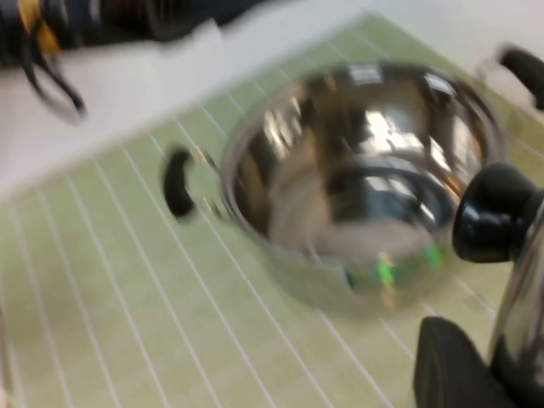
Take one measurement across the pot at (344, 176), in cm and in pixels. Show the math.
Real size: about 22.0 cm
Opposite edges: (293, 85), (446, 271)
Size in the image = sqrt((446 - 293)^2 + (271 - 85)^2) = 241 px
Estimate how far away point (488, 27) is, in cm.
54.9
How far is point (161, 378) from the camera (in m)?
0.481
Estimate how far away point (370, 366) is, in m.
0.450
